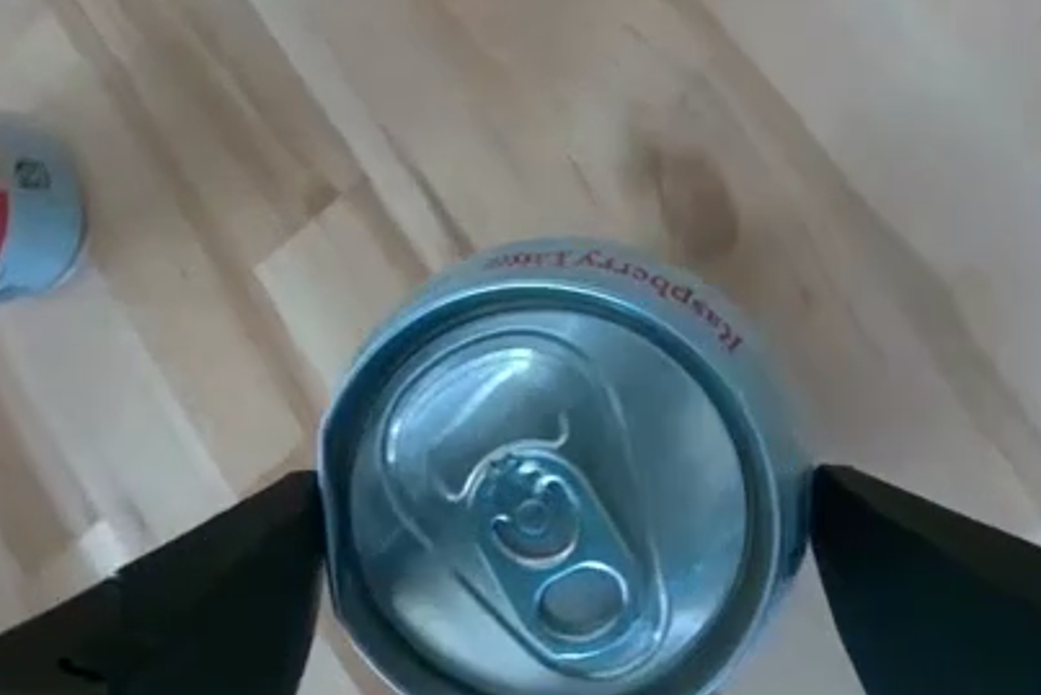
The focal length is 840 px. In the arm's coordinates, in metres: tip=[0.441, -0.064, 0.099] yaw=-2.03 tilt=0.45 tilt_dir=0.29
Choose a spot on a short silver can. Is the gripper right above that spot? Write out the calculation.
Short silver can: pixel (561, 523)
Where the gripper would land: (578, 510)
Offset right in the image ≈ 0.002 m
Offset up in the image ≈ 0.001 m
Image right, in the arm's axes = (cos(yaw), sin(yaw)) = (cos(-2.03), sin(-2.03)) = (-0.443, -0.896)
Image up, in the arm's axes = (-sin(yaw), cos(yaw)) = (0.896, -0.443)
Move = offset right × image right + offset up × image up = 0.002 × (-0.443, -0.896) + 0.001 × (0.896, -0.443) = (0.000, -0.002) m
Goal = tip + move = (0.441, -0.064) + (0.000, -0.002) = (0.441, -0.066) m
Distance to move = √(0.000² + (-0.002)²) = 0.002 m
Lined up (within 0.02 m)? 0.002 < 0.02, so yes
